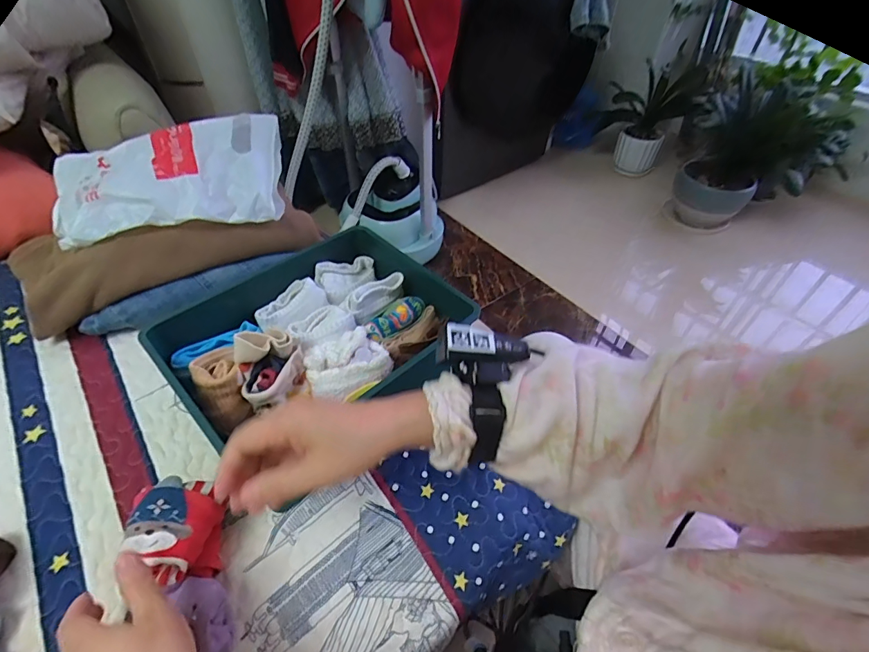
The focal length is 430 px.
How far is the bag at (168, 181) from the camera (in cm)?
61.3
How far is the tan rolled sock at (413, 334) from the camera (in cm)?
52.8
